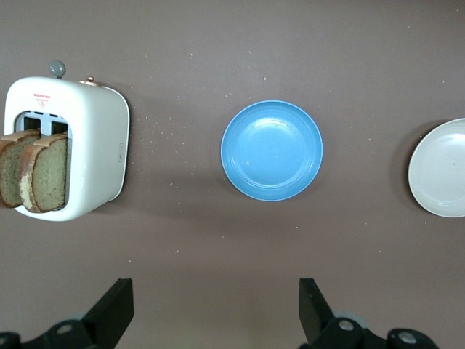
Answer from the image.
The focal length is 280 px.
Should I tell someone to clear more table space for the blue plate near (x=272, y=145) than for the bread near (x=42, y=160)?
yes

To get the bread near (x=42, y=160) out of the picture by the shortest sideways route, do I slide it right or left?
left

If a lidar swept both from the same distance, which of the bread near (x=42, y=160) or the blue plate near (x=272, y=145) would it hit with fewer beams?
the bread

Left or right: which direction should I push the toaster near (x=86, y=109) to widen its gap from the photo's centre line?
left

To get the bread near (x=42, y=160) out of the picture by the longest sideways route, do I slide it left or right?
right

